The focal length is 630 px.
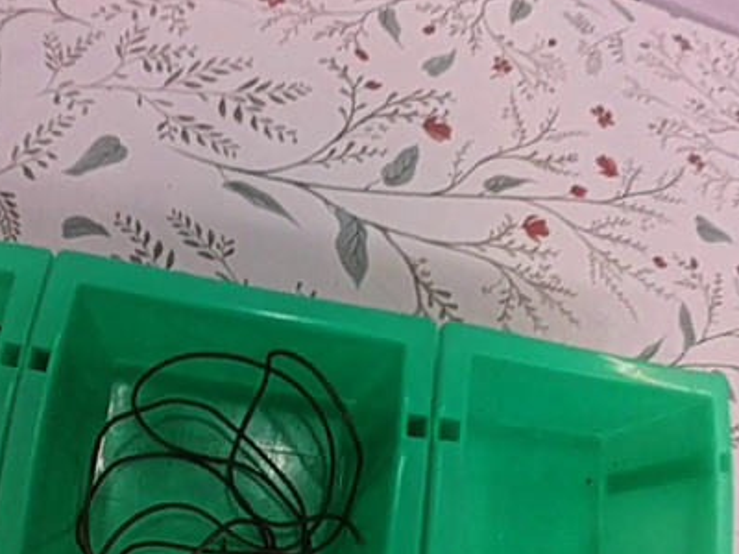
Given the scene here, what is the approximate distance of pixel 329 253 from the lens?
0.937ft

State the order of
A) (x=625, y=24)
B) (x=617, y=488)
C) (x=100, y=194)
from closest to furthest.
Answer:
(x=617, y=488)
(x=100, y=194)
(x=625, y=24)

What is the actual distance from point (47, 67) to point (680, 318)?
14.53 inches

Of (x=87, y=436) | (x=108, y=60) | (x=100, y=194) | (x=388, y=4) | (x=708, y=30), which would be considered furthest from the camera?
(x=708, y=30)

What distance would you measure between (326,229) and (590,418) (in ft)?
0.47

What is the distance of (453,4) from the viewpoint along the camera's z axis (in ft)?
1.24

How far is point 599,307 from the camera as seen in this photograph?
0.31m

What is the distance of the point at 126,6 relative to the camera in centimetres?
32.2

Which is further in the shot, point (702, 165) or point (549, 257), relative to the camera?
point (702, 165)

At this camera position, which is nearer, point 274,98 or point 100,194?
point 100,194

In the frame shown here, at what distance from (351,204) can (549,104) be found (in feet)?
0.49

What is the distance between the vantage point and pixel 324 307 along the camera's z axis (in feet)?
0.62

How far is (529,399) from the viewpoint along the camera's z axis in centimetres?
22.8

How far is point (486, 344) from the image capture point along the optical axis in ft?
0.64

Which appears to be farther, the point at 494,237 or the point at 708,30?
the point at 708,30

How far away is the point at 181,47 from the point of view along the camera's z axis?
1.041 ft

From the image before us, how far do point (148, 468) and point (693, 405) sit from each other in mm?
211

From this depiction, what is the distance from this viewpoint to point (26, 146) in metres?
0.27

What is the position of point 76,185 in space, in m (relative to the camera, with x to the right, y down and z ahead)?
(-0.136, -0.044, 0.271)

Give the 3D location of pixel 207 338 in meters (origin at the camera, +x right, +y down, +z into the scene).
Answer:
(-0.052, 0.019, 0.198)

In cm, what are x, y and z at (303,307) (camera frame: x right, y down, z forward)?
(-2.0, 0.9, 18.7)

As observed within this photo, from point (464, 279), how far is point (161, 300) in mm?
159

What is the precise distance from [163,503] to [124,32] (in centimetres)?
24.6
